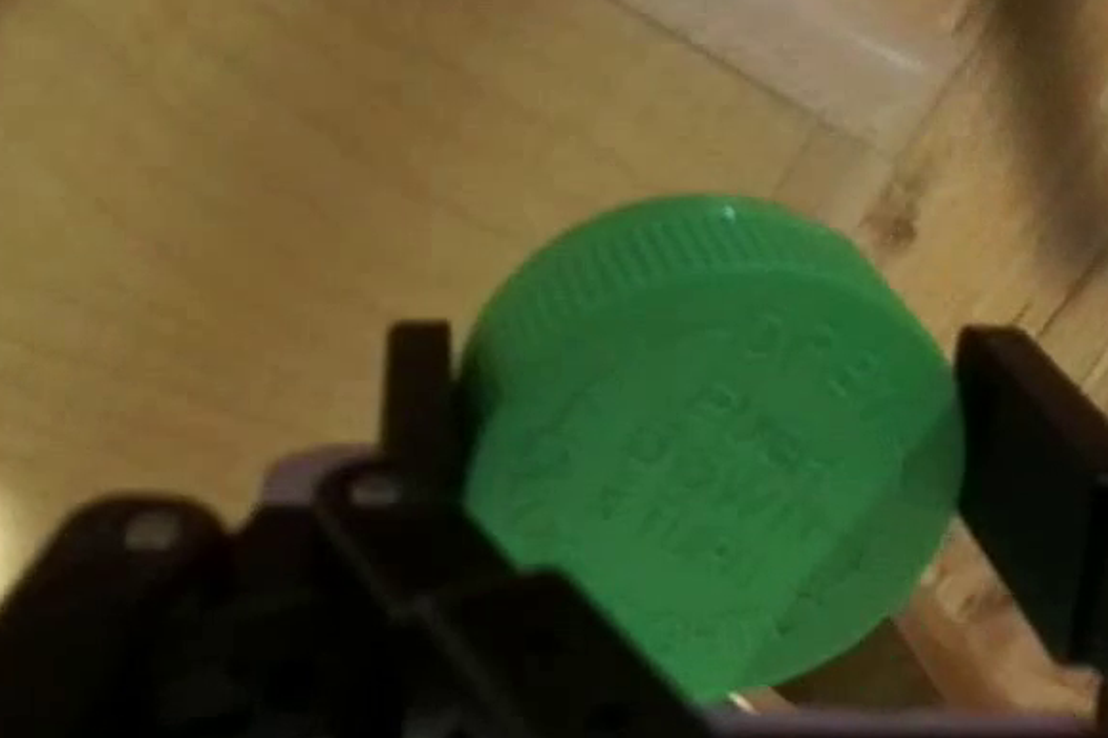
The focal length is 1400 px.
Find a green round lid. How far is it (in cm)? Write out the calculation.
Pixel: (707, 373)
Edges: (516, 272), (914, 582)
Size in the image = √((914 - 516)² + (582 - 272)²) = 504 px
Real size ≈ 5.7 cm
Distance from the camera = focal length × real size / size in the image = 1400 × 5.7 / 504 = 15.8 cm
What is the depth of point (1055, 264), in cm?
117.2
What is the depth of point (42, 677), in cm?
9.8
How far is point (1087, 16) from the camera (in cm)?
110.9
